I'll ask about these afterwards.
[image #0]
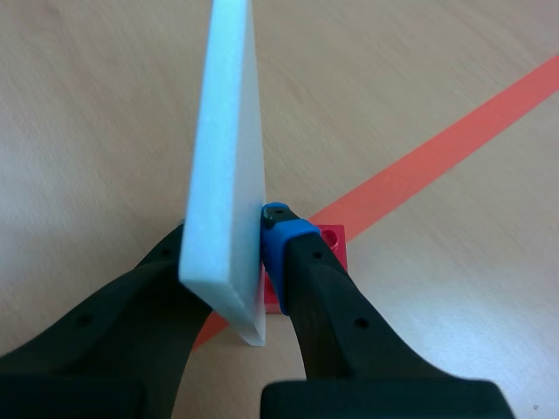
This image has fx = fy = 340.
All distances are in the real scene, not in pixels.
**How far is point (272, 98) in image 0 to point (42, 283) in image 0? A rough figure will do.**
roughly 15 cm

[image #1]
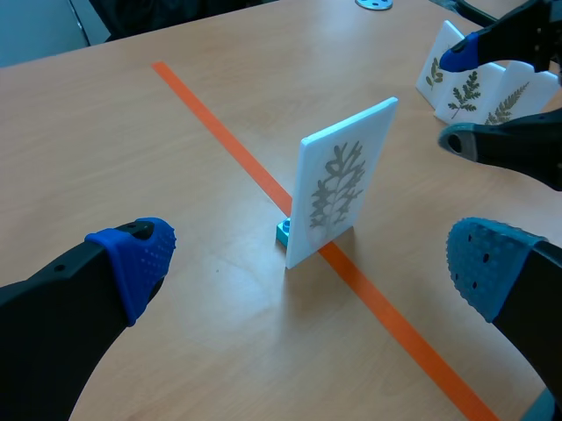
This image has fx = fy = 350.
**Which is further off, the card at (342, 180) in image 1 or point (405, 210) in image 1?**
point (405, 210) in image 1

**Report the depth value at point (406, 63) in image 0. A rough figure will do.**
roughly 22 cm

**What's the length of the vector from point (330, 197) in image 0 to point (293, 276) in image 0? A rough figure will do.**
roughly 8 cm

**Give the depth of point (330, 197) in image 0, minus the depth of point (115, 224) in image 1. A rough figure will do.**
-16 cm

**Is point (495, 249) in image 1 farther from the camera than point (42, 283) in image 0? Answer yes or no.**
no

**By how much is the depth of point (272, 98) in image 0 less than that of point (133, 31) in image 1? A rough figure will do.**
57 cm

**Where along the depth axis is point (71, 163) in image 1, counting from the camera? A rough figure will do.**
roughly 38 cm

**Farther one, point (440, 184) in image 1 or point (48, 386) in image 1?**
point (440, 184) in image 1

